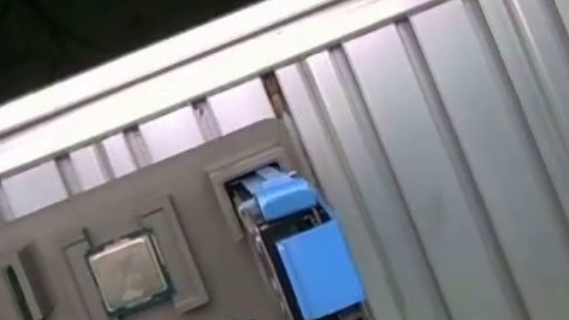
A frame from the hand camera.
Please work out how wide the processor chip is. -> 33mm.
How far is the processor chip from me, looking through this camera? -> 344mm.
